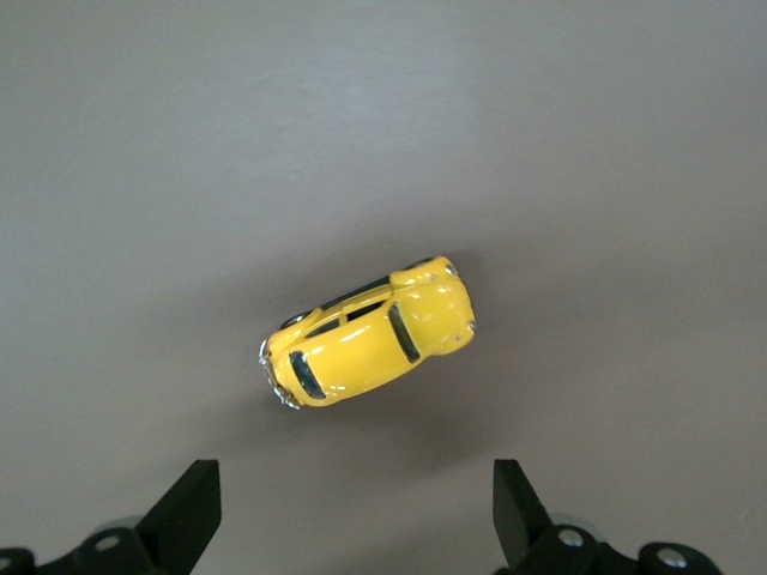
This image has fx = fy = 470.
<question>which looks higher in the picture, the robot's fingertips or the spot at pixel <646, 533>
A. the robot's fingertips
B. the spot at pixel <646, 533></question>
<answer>A</answer>
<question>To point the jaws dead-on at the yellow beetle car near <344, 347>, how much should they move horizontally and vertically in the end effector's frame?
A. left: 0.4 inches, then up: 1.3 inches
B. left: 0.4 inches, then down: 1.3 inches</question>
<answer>A</answer>
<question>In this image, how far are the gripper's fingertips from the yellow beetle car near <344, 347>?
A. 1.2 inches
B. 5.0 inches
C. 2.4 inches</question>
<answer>C</answer>
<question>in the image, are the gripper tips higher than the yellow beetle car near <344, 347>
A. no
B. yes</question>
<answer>A</answer>
